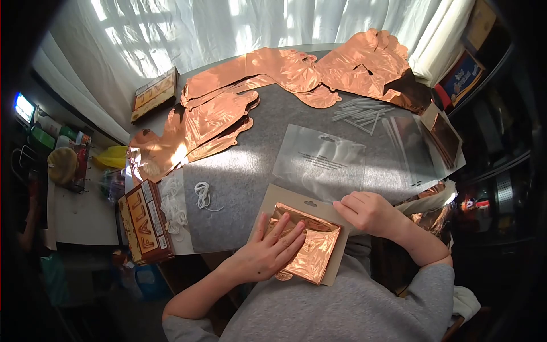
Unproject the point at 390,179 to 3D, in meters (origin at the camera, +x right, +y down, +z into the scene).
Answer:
(0.279, 0.025, 0.369)

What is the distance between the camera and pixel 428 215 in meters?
0.549

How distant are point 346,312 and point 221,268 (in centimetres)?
23.9

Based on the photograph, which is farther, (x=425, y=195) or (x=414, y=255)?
(x=425, y=195)

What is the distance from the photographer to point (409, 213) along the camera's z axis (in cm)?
57.9

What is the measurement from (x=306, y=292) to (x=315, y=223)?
14.1cm

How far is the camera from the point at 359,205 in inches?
11.17

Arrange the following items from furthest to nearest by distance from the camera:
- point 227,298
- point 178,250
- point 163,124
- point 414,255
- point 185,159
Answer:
point 227,298
point 163,124
point 185,159
point 178,250
point 414,255

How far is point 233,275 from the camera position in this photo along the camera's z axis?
276 millimetres

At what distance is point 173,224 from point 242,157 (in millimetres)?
242

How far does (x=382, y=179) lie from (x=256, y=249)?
0.327m

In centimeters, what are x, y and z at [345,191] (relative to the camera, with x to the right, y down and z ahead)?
(14.8, 5.0, 36.6)

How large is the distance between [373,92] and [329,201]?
35.8 cm

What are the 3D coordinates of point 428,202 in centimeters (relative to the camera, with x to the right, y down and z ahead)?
(68.4, 15.2, 56.3)

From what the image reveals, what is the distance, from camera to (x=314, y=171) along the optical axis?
38.2 cm

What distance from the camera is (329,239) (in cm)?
31.3

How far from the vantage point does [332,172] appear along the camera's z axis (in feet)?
1.246

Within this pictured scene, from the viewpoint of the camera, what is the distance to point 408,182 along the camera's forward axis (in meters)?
0.365

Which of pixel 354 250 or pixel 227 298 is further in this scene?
pixel 227 298

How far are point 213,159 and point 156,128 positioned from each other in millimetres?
262

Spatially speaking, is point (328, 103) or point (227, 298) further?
point (227, 298)

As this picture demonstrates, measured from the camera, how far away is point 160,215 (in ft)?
1.181

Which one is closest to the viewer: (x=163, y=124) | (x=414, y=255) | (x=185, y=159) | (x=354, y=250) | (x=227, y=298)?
(x=414, y=255)
